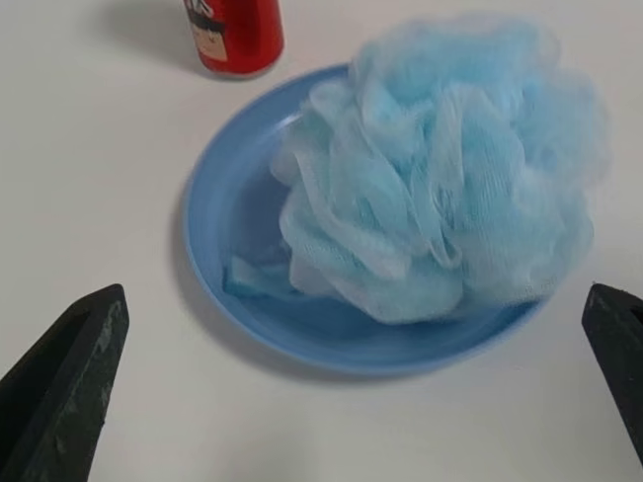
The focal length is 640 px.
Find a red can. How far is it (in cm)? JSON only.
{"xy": [226, 12], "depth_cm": 37.3}
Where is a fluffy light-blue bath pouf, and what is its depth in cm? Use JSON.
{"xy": [441, 162], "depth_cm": 22.6}
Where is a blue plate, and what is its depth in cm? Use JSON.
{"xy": [224, 217], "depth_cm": 34.9}
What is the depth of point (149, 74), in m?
0.432
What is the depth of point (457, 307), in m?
0.275
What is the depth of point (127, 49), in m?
0.449
